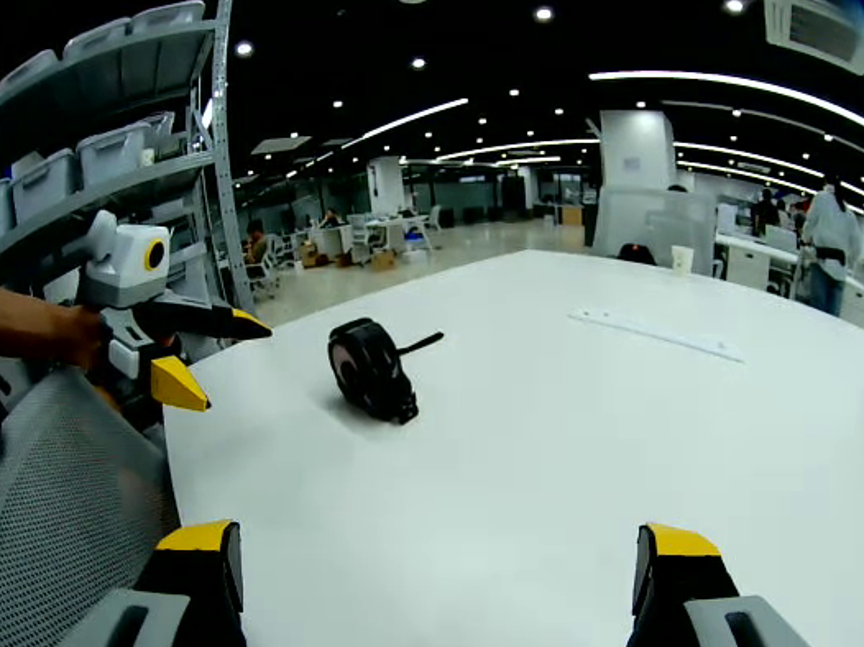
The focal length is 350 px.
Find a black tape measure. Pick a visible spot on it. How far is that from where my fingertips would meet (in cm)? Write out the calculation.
Where the fingertips would meet: at (450, 516), depth ≈ 12.5 cm
Black tape measure: at (363, 357), depth ≈ 30.2 cm
Forward = object depth - fingertip depth = 30.2 - 12.5 = 17.7 cm
Right of the fingertips ≈ -7.2 cm
Down from the fingertips ≈ -6.2 cm
Distance = sqrt(forward^2 + right^2 + down^2) = sqrt(17.7^2 + (-7.2)^2 + (-6.2)^2) = 20.1 cm
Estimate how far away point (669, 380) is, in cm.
33.2
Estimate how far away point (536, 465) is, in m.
0.25
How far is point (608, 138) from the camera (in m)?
3.96
